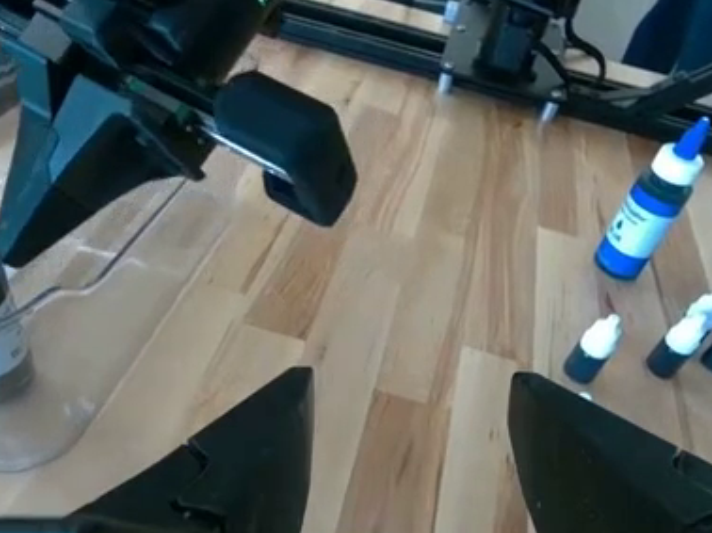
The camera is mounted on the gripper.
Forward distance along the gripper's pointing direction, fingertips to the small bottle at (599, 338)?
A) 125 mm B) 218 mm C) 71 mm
B) 218 mm

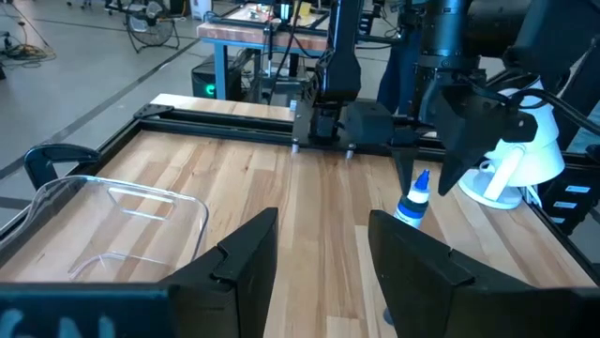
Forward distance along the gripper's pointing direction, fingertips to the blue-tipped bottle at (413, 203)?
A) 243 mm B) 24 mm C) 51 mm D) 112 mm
A) 243 mm

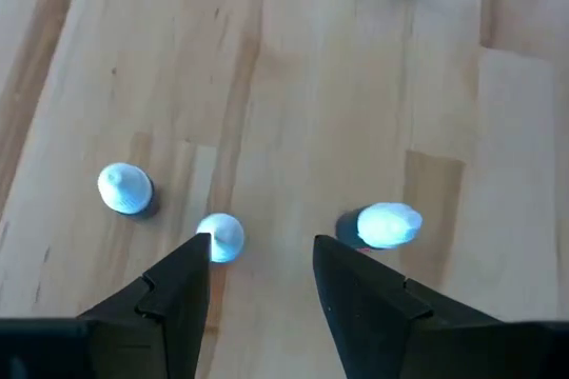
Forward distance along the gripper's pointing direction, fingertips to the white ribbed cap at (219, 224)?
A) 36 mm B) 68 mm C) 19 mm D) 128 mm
A) 36 mm

